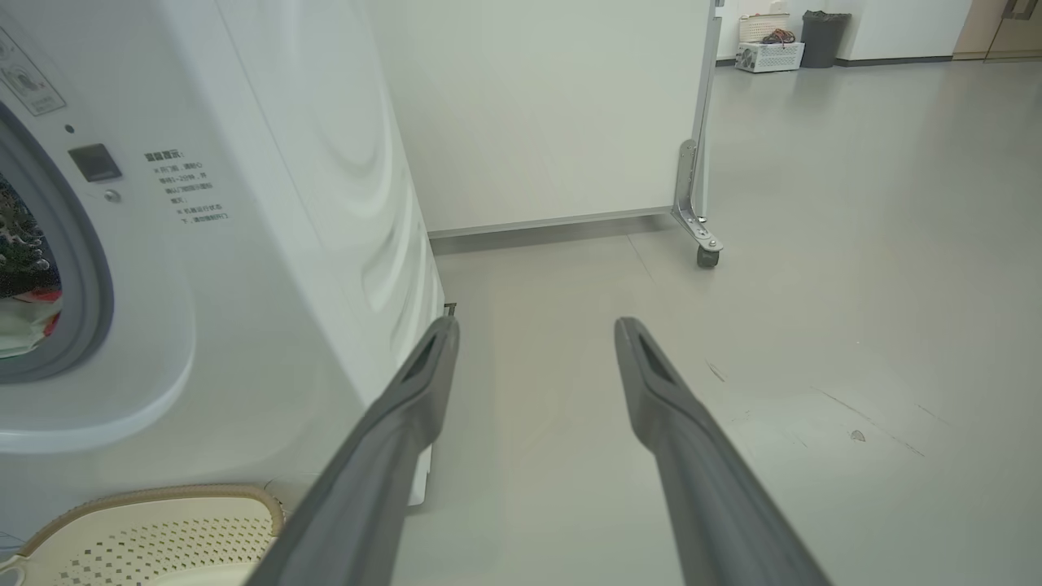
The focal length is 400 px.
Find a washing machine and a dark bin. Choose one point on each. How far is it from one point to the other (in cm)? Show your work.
Washing machine: at (245, 245), depth ≈ 25.3 cm
Dark bin: at (822, 37), depth ≈ 270.1 cm
Difference in the image plane ≈ 307.6 cm
Depth difference = 270.1 − 25.3 = 244.8 cm
Total distance = √(difference in the image plane² + depth difference²) = √(307.6² + 244.8²) = 393.1 cm
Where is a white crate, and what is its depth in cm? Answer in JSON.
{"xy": [768, 54], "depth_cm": 270.5}
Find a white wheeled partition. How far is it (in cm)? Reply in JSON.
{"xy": [700, 187], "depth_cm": 91.1}
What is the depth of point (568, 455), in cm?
56.4
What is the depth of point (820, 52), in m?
2.761
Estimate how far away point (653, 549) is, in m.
0.461
